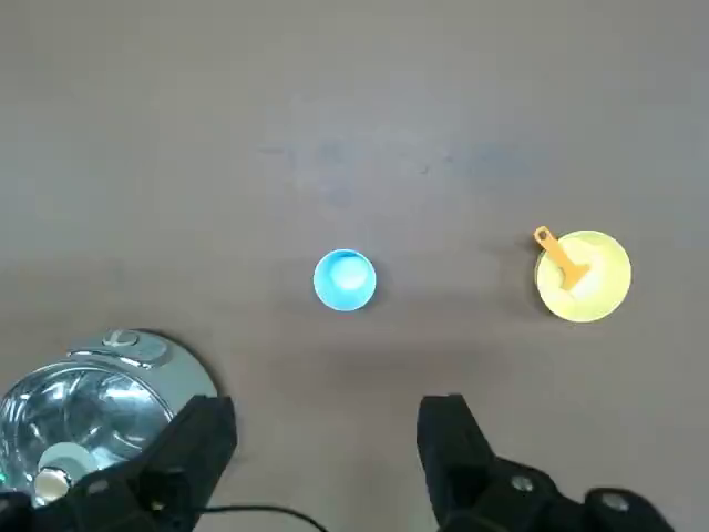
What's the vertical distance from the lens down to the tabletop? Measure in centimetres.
The camera is at 60.2 cm.
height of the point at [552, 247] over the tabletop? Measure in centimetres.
Its height is 4.4 cm.
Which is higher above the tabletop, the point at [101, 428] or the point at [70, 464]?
It's the point at [70, 464].
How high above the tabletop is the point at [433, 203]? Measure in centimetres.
It's 0.0 cm up.
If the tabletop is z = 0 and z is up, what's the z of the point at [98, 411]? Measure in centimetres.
It's 13.2 cm up.
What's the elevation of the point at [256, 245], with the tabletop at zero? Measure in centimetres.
Its height is 0.0 cm.
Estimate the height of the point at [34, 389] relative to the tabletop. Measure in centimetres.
It's 14.3 cm up.
